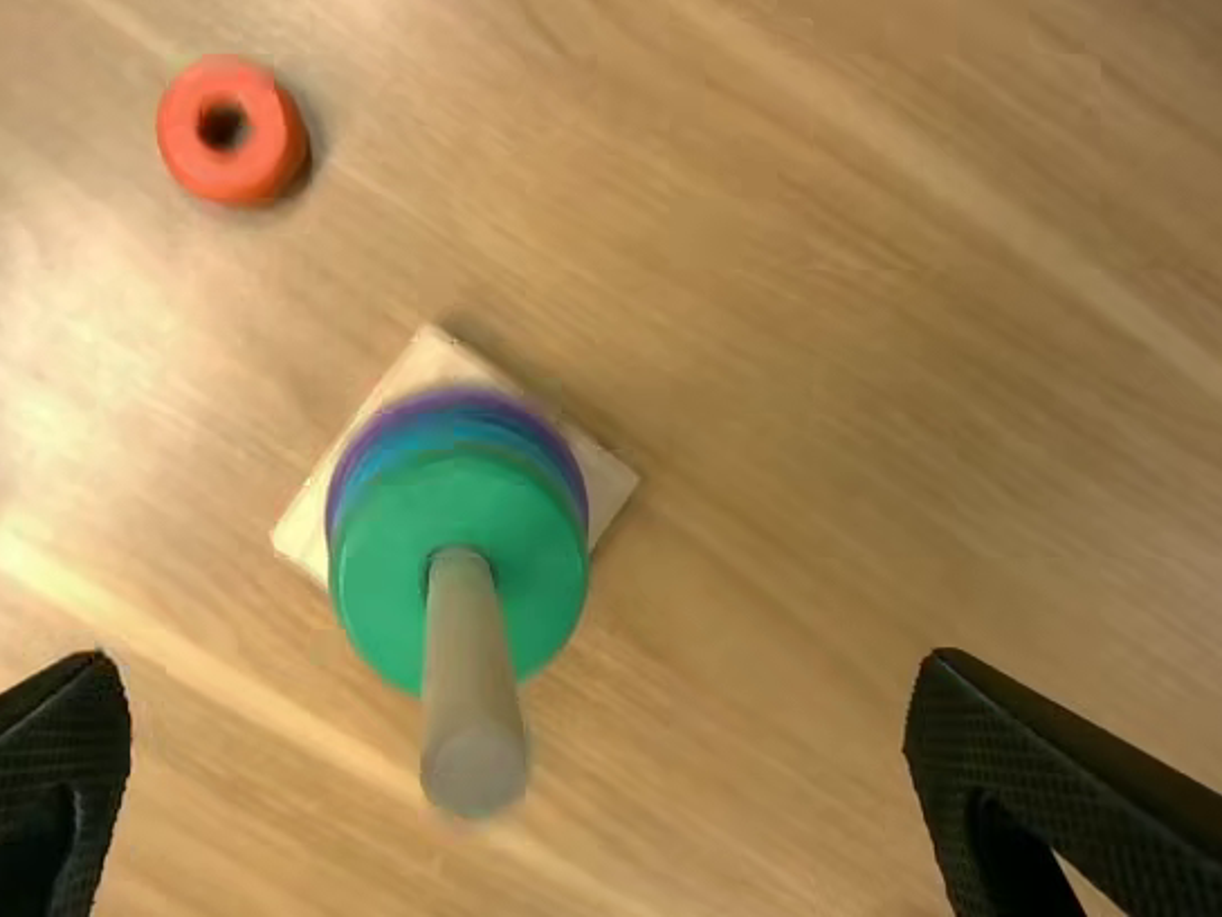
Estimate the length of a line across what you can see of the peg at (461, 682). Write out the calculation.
Actual size ~ 1.3 cm
Edge pixels: (423, 682), (515, 682)
Apparent size = 515 - 423 = 92 px
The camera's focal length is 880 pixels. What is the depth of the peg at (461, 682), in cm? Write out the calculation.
Distance = focal length * actual size / apparent size = 880 * 1.3 / 92 = 12.4 cm
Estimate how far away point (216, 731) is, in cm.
28.6
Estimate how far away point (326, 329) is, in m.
0.284
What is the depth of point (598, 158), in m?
0.289
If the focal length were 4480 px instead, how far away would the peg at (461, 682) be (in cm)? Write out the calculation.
Distance = focal length * actual size / apparent size = 4480 * 1.3 / 92 = 63.3 cm
